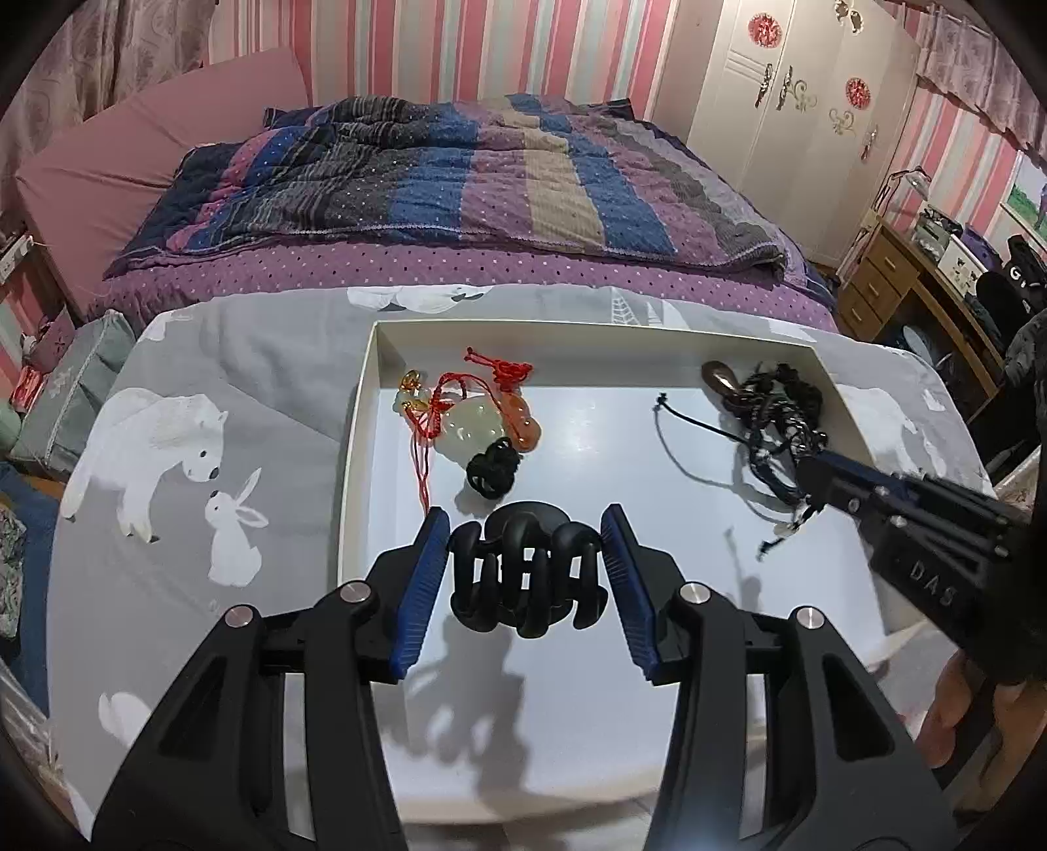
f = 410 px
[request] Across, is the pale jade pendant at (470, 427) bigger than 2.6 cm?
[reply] Yes
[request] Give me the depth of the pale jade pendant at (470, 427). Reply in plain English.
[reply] The pale jade pendant at (470, 427) has a depth from the camera of 20.8 cm.
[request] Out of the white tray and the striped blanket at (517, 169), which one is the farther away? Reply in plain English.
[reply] Comparing the striped blanket and the white tray, the more distant object is the striped blanket.
